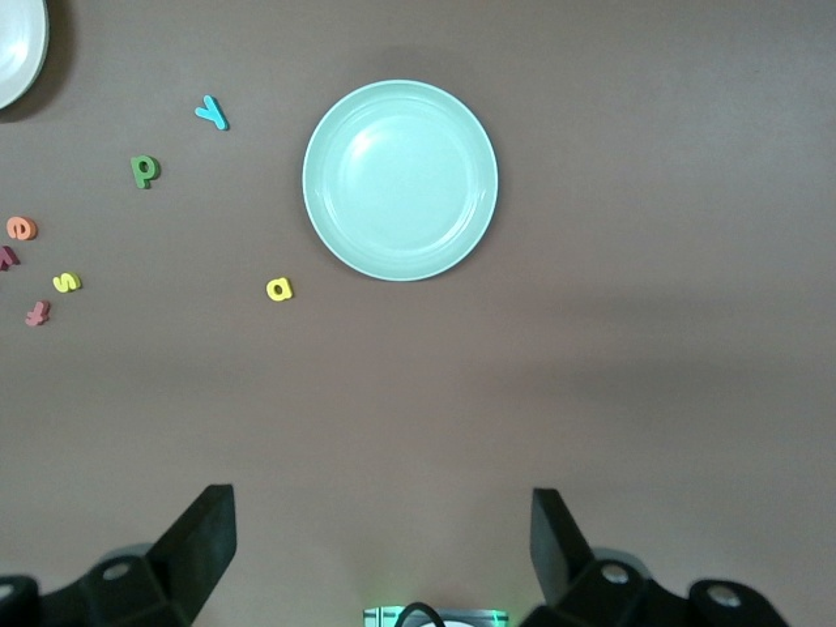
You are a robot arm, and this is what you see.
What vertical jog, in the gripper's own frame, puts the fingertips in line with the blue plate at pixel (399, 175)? 6.4 inches up
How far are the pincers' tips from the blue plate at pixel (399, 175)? Approximately 16.6 inches
